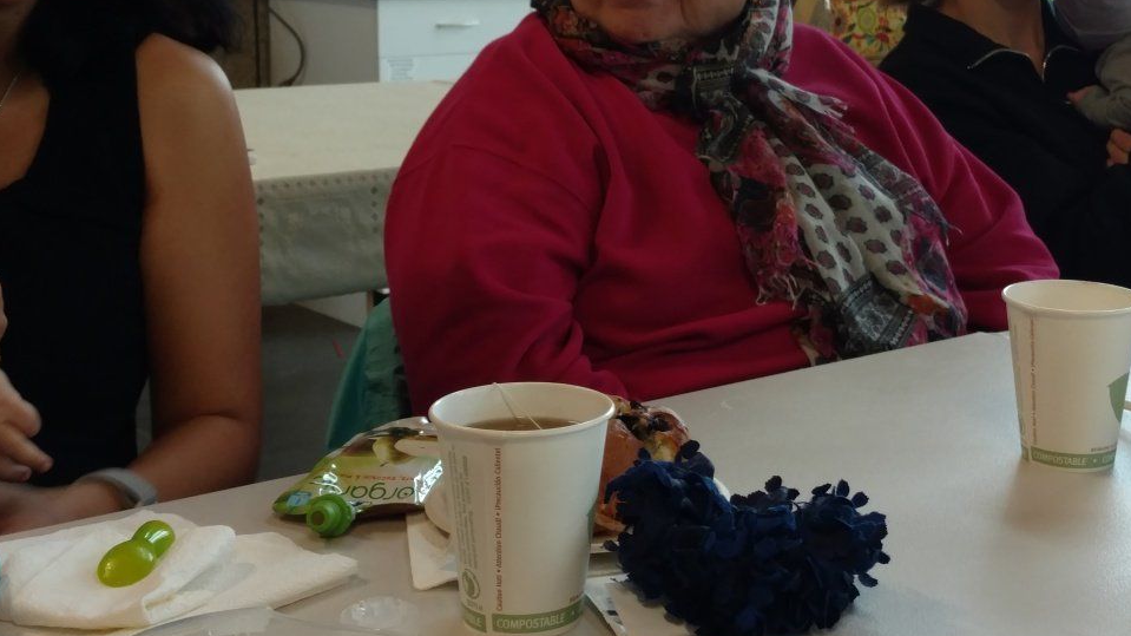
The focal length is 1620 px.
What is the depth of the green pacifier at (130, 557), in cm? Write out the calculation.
Opposite edges: (101, 583), (173, 527)
Real size ≈ 5.2 cm
Size in the image = √((173 − 101)² + (583 − 527)²) = 91 px
Depth = focal length × real size ÷ size in the image = 1620 × 5.2 ÷ 91 = 92.6 cm
